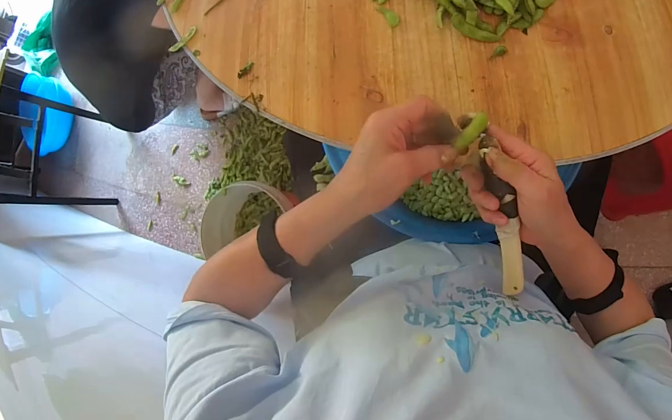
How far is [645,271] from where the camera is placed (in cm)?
87.4

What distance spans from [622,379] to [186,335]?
369mm

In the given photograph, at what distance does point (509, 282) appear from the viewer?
0.326m

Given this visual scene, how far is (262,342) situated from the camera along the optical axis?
0.297 meters

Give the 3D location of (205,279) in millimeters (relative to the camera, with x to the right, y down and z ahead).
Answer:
(-138, 75, 353)

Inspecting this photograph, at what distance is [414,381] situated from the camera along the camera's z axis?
22.0 centimetres

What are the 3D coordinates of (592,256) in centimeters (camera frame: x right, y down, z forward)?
(24.3, 5.5, 27.9)

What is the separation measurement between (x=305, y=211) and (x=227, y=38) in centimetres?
27.0

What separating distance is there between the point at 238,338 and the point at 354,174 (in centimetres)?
17.4

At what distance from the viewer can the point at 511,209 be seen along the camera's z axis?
29.8 cm

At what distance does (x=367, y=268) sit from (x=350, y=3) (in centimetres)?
34.1

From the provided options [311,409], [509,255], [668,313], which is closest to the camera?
[311,409]

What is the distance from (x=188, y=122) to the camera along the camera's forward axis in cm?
129.3

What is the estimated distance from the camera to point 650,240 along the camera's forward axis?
0.861m

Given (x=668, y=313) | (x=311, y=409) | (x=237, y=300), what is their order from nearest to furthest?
(x=311, y=409) < (x=237, y=300) < (x=668, y=313)

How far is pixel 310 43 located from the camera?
0.384 metres

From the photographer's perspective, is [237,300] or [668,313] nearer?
[237,300]

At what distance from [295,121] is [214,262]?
178 mm

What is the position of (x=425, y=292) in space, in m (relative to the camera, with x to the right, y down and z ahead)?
(0.082, 0.080, 0.326)

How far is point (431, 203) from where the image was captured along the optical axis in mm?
558

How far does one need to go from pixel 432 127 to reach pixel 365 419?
0.789 ft

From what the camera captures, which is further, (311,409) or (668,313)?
(668,313)
